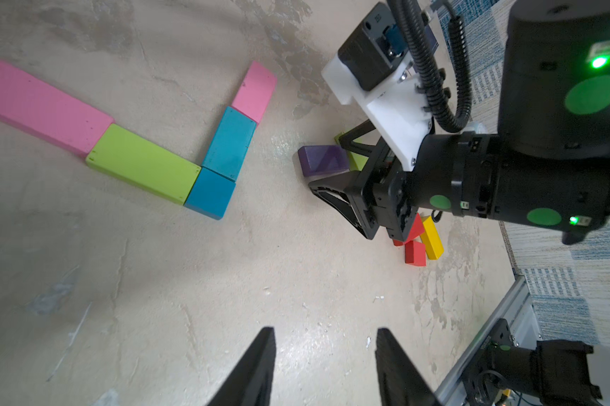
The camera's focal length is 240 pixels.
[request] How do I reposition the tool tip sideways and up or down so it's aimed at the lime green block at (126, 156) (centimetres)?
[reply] Slide 13.7 cm left and 4.4 cm up.
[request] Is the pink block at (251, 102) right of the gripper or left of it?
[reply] My answer: left.
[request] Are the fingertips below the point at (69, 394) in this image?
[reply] No.
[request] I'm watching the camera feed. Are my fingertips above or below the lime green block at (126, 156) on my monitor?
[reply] The fingertips appear below the lime green block at (126, 156) in the shot.
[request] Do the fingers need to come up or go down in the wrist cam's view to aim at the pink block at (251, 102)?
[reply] Needs to go up.
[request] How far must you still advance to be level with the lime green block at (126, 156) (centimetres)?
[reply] Approx. 9.5 cm.
